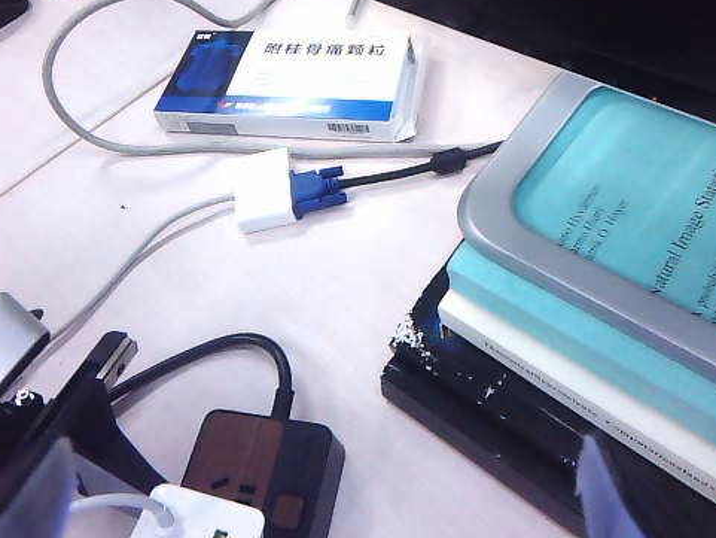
fingers -> the charger at 210,514: lateral, vertical, depth in cm? -> Go 6.0 cm left, 15.9 cm down and 8.8 cm forward.
Lateral offset direction of the medicine box at 291,87 relative to the TCP: left or right? -> Going by the photo, left.
